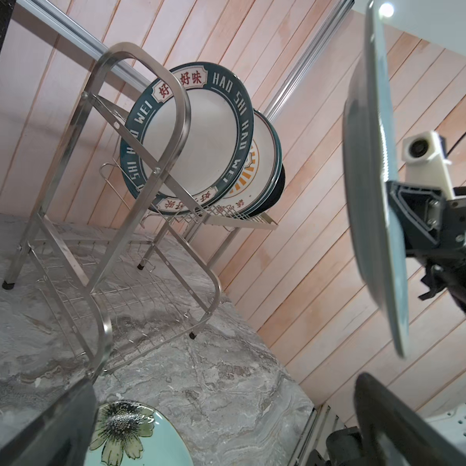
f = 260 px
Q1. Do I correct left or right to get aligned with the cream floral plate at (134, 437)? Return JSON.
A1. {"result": "left"}

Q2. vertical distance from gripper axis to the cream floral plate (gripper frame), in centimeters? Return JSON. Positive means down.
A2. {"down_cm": 31.8}

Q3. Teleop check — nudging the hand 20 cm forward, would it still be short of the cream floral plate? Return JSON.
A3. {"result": false}

